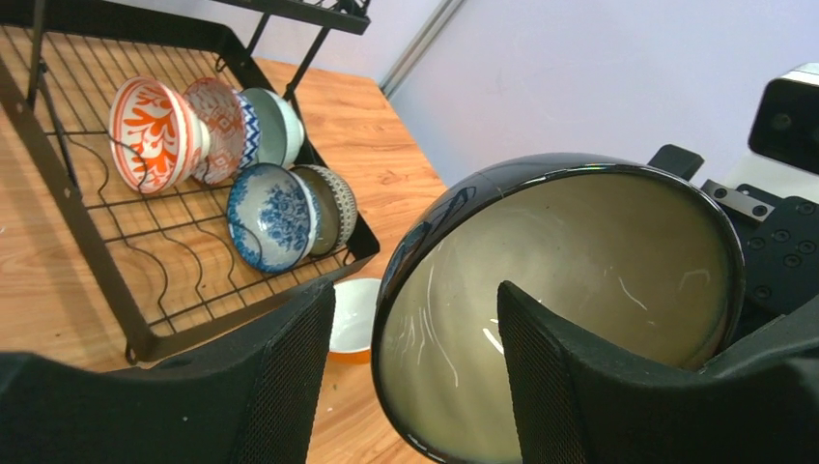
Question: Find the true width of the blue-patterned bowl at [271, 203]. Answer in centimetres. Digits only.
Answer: 11.5

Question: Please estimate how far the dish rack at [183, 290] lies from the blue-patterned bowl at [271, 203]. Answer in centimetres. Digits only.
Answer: 12.8

